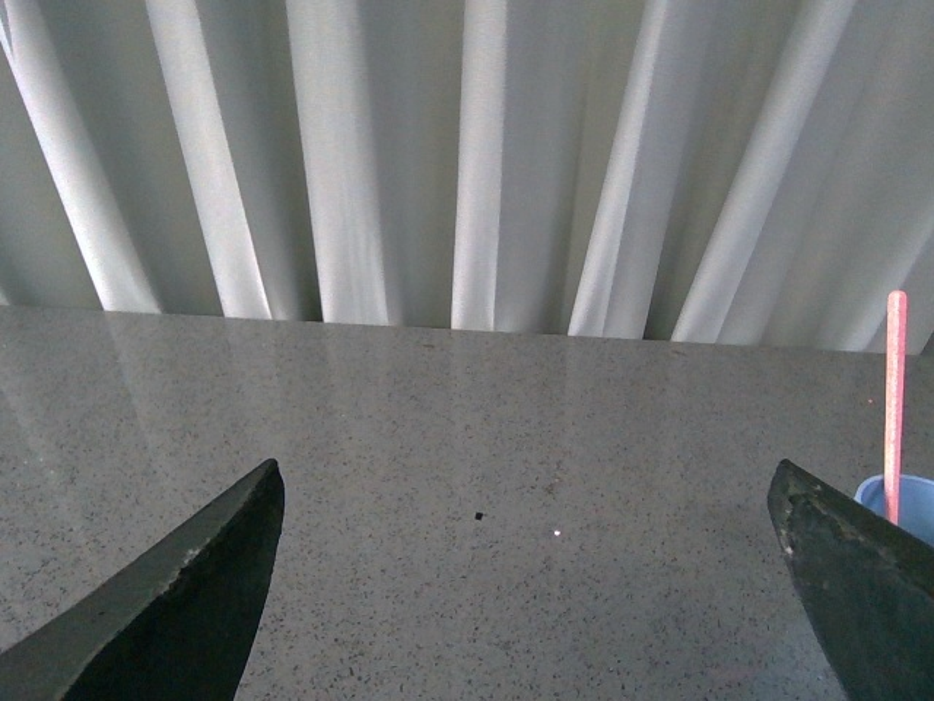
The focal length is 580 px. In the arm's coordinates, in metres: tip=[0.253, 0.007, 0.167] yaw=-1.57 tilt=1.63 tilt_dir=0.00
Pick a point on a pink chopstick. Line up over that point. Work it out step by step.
Pink chopstick: pixel (890, 468)
Where the gripper would land: below the image
Gap right in the image ≈ 0.213 m
Gap up in the image ≈ 0.157 m
Image right, in the arm's axes = (cos(yaw), sin(yaw)) = (cos(-1.57), sin(-1.57)) = (0.001, -1.000)
Image up, in the arm's axes = (-sin(yaw), cos(yaw)) = (1.000, 0.001)
Move = gap right × image right + gap up × image up = 0.213 × (0.001, -1.000) + 0.157 × (1.000, 0.001) = (0.157, -0.213) m
New position = tip + move = (0.253, 0.007) + (0.157, -0.213) = (0.410, -0.206) m
Distance to move = √(0.157² + (-0.213)²) = 0.265 m
Lined up before the move (within 0.02 m)? 0.265 ≥ 0.02, so no
